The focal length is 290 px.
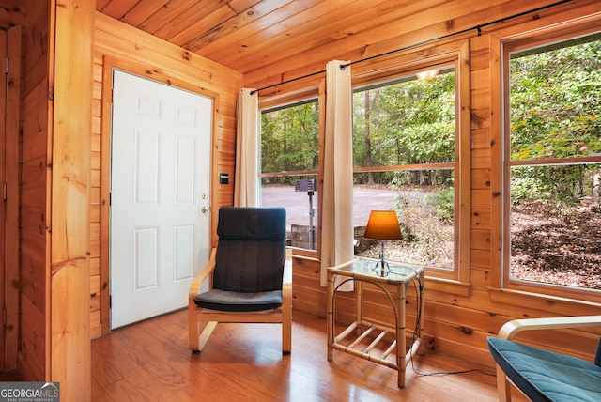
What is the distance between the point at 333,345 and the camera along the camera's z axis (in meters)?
1.91

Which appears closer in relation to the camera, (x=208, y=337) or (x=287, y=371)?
(x=287, y=371)

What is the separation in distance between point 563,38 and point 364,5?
1.22m

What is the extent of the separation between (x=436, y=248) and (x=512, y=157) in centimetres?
77

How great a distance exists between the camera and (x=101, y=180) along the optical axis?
7.36 feet

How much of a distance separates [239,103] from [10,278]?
229 cm

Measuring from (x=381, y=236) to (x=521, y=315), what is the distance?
0.94m

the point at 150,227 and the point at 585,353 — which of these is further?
the point at 150,227

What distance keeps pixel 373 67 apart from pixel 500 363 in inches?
82.3

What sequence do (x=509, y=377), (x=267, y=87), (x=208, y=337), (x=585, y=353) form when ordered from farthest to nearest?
(x=267, y=87) > (x=208, y=337) > (x=585, y=353) > (x=509, y=377)

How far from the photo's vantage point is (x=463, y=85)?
195cm

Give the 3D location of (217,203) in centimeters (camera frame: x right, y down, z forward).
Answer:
(-85, 2, 302)

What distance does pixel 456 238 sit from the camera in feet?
6.65

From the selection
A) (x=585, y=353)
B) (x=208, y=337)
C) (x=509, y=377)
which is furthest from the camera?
(x=208, y=337)

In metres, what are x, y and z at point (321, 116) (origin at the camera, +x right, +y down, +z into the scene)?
(0.19, -0.75, 2.62)

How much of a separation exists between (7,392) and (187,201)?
166cm

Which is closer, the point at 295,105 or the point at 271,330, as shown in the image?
the point at 271,330

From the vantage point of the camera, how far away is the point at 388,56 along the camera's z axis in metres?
2.27

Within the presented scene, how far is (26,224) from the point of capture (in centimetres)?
166

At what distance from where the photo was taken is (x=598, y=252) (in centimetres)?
165

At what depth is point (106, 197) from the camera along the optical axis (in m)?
2.26

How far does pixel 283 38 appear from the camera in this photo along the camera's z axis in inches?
100

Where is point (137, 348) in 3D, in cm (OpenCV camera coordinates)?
(-113, 103, 204)
